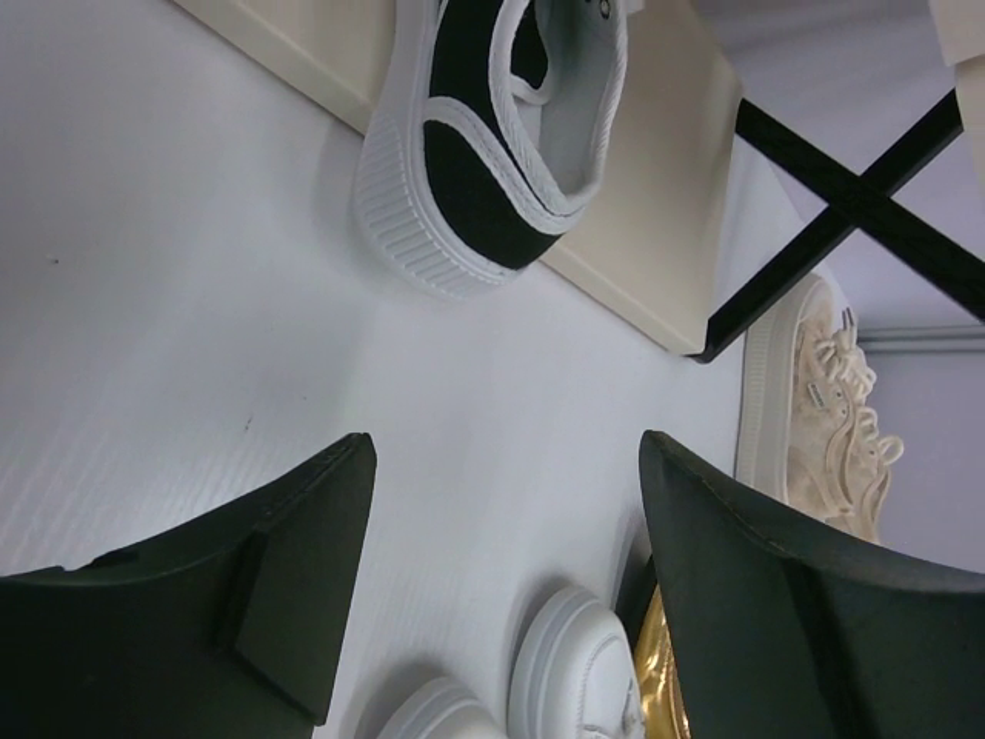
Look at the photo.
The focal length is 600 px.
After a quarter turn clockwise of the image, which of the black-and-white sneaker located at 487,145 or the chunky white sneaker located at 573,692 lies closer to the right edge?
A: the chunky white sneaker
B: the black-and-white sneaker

B: the black-and-white sneaker

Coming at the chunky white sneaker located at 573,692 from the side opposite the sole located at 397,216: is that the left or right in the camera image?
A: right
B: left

A: right

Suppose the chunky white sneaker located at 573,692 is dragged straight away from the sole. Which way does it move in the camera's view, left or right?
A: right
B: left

A: right

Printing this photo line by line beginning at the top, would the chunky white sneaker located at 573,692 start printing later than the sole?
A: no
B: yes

B: yes

